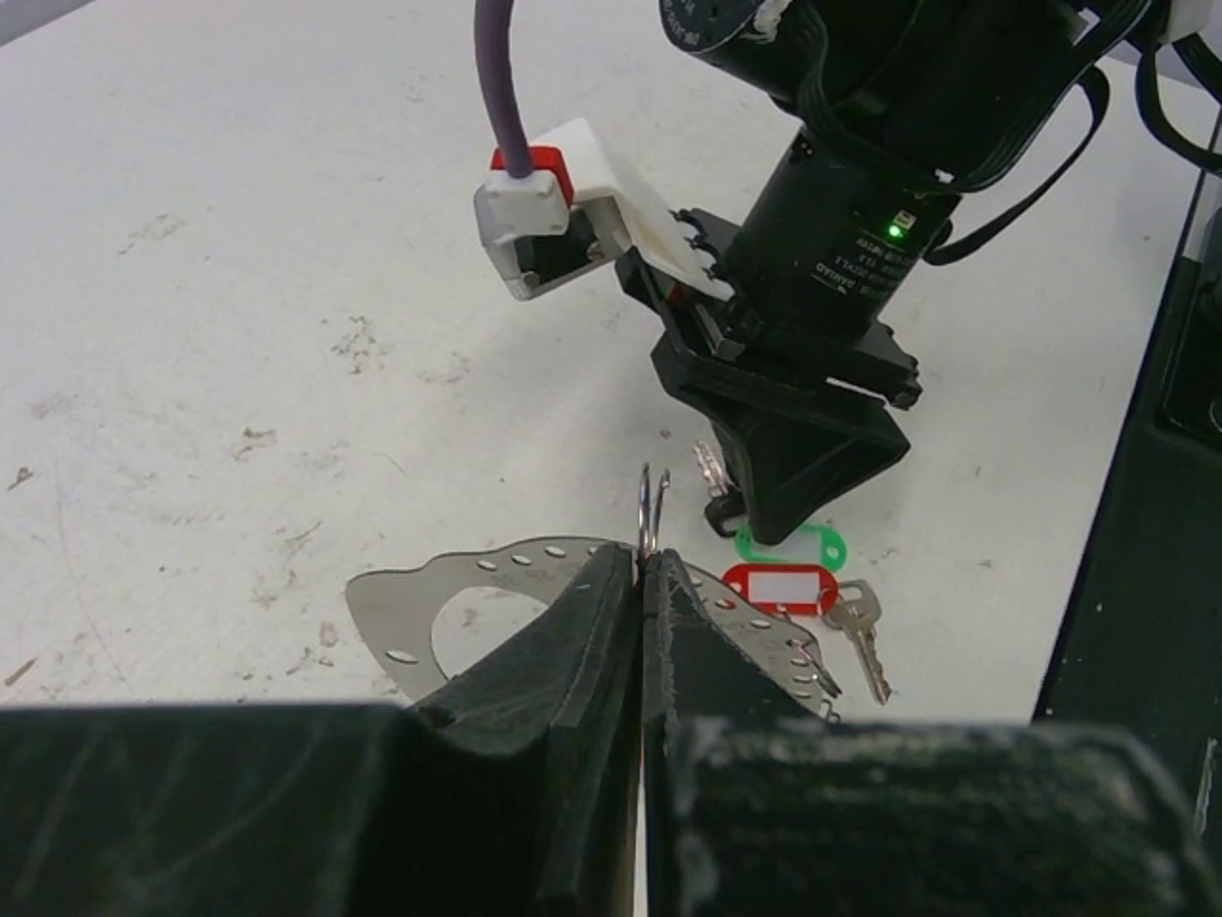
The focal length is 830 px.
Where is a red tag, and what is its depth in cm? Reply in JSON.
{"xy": [783, 587], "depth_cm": 35.0}
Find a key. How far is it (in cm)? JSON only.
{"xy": [856, 610], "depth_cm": 34.8}
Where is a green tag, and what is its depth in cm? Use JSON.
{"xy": [812, 545], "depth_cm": 36.5}
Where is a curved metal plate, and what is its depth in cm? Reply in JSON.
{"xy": [396, 597], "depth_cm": 33.6}
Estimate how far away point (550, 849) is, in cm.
6.1
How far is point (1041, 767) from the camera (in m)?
0.032
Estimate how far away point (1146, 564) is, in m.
0.374
